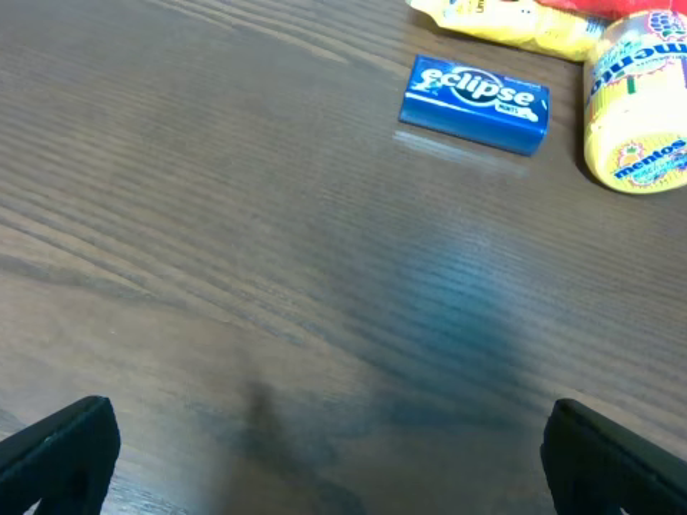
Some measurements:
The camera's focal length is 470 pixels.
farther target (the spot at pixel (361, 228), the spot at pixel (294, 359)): the spot at pixel (361, 228)
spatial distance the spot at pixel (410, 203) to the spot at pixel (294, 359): 9.9 cm
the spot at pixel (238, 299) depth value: 19.8 cm
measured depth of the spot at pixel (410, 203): 23.5 cm
